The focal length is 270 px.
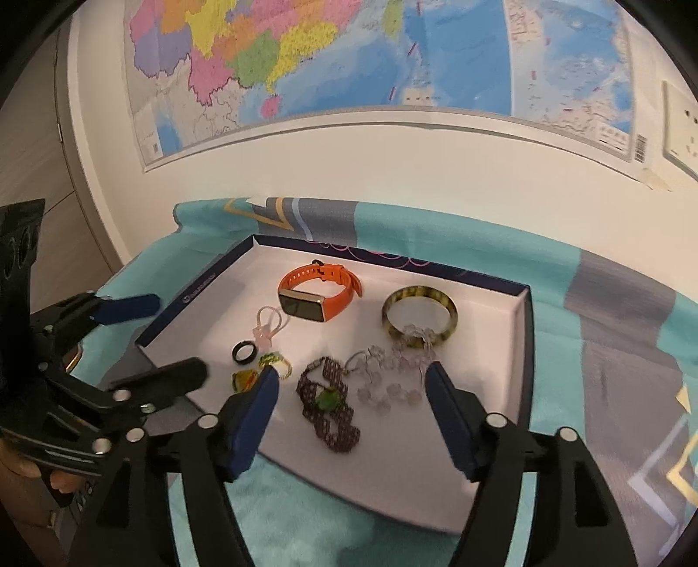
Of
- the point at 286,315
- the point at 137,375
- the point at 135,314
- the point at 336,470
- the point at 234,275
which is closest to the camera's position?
the point at 137,375

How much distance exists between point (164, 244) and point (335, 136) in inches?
14.91

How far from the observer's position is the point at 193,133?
343 mm

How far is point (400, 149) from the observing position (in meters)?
0.242

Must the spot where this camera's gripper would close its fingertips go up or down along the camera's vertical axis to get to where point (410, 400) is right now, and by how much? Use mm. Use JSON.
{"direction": "down", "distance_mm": 28}

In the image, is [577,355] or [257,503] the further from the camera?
[577,355]

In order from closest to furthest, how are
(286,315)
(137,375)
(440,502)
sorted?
(137,375), (440,502), (286,315)

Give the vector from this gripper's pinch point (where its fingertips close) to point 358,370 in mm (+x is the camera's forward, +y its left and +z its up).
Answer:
(55, -5, -11)

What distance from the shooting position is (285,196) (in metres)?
0.349

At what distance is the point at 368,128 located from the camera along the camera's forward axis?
24.1 cm

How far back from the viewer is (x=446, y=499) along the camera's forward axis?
11.3cm

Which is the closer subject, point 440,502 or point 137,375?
point 137,375

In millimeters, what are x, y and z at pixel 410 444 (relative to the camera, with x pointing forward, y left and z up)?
(142, -36, -86)

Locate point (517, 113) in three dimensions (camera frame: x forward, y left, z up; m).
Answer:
(0.161, -0.151, 0.170)

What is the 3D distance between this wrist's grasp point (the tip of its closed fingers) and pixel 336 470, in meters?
0.063

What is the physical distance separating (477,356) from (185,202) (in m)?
0.579

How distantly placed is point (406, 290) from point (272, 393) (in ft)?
0.514

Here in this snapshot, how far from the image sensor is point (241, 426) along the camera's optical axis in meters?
0.072

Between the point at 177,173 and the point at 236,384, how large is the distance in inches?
19.85

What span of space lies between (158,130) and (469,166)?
23.61 inches

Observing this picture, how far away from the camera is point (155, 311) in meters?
0.171

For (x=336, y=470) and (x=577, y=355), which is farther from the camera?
(x=577, y=355)

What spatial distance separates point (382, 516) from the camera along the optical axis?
11.1cm

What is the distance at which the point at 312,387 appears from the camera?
0.177 metres

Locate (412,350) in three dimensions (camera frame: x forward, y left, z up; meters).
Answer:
(0.188, -0.044, -0.035)

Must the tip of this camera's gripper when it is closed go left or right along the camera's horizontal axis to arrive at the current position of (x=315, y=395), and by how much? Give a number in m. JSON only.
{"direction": "left", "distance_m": 0.025}

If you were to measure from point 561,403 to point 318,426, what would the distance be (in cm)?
17.3
